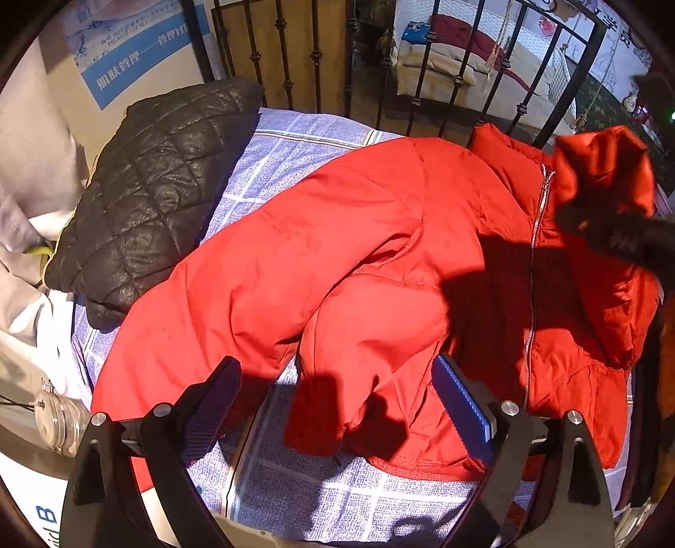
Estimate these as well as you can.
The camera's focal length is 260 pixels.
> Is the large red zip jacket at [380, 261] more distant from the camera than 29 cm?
nope
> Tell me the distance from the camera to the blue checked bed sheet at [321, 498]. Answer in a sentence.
The camera is 20.4 cm from the blue checked bed sheet at [321, 498].
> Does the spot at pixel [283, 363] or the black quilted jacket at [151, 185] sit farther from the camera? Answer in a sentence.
The black quilted jacket at [151, 185] is the more distant one.
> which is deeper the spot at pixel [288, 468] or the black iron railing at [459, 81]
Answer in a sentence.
The black iron railing at [459, 81], it's more distant.
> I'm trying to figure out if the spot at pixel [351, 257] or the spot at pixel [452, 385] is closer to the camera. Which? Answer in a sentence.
The spot at pixel [452, 385] is closer to the camera.
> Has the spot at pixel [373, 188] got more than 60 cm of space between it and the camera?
nope
